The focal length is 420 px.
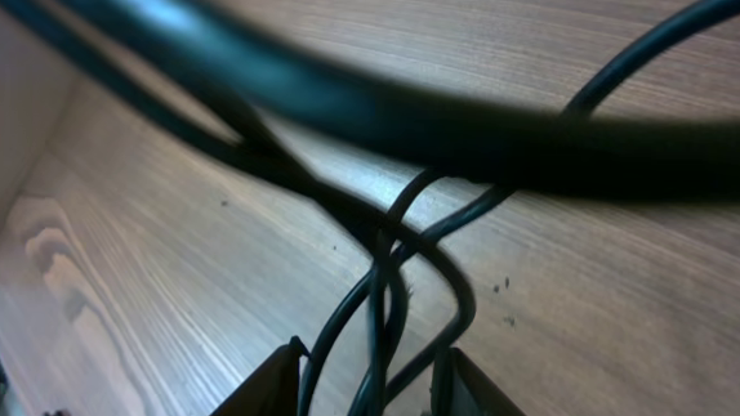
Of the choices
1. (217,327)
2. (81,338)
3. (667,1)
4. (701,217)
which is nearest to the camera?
(701,217)

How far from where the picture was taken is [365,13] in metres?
0.447

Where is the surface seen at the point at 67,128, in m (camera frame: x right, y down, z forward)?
(-0.515, -0.136, 0.708)

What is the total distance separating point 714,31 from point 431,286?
0.881 feet

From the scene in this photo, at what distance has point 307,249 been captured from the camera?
40.4 cm

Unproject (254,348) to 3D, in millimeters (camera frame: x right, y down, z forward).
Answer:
(-112, 137, 404)

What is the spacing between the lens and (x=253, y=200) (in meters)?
0.455

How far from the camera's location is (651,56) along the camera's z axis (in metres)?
0.302

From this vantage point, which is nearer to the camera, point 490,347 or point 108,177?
point 490,347

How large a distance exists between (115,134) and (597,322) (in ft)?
2.193

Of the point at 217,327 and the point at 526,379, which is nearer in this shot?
the point at 526,379

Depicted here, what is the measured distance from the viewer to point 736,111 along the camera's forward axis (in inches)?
10.57

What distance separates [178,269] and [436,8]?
399 millimetres

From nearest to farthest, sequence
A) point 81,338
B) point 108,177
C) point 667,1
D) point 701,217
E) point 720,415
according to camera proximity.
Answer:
point 720,415 < point 701,217 < point 667,1 < point 81,338 < point 108,177

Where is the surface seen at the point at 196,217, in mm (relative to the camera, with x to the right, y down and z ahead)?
(-204, 11, 492)

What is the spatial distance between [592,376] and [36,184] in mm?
853

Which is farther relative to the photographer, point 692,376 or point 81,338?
point 81,338

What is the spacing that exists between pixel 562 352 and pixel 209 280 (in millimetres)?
354

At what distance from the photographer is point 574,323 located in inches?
11.09

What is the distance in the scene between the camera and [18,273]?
0.663m

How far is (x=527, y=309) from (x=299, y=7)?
0.423 metres

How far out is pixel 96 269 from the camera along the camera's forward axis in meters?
0.565

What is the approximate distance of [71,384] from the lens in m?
0.529
